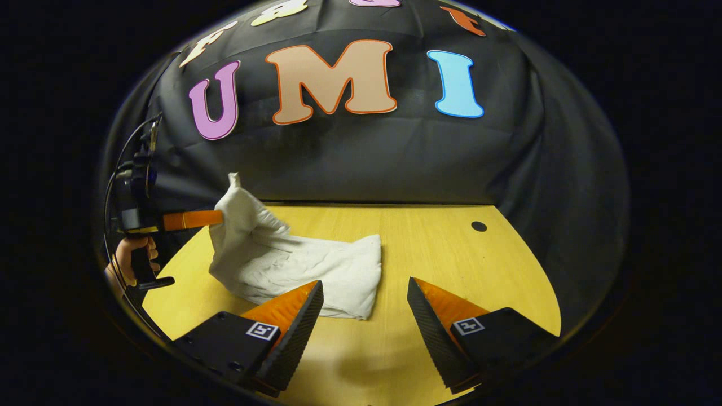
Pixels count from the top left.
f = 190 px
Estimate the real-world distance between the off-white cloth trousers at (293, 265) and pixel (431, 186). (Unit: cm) 51.0 cm or so.
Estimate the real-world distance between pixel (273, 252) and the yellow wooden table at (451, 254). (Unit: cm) 45.8 cm or so.
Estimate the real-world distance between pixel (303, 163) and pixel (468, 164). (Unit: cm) 56.2 cm or so.
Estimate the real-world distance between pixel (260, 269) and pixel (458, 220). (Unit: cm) 60.1 cm or so.
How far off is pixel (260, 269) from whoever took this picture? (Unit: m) Its depth is about 0.346 m.
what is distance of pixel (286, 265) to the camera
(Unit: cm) About 37.3 cm from the camera.
